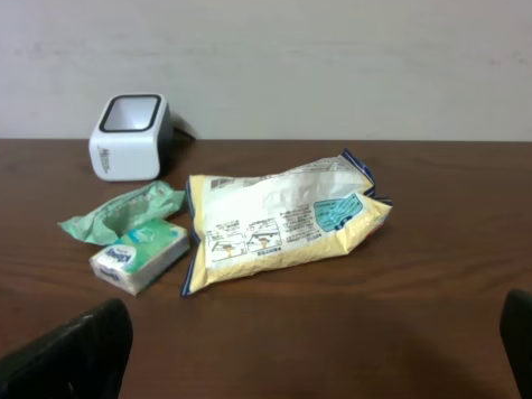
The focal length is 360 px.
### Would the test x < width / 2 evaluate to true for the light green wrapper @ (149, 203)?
yes

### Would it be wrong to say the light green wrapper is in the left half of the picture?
no

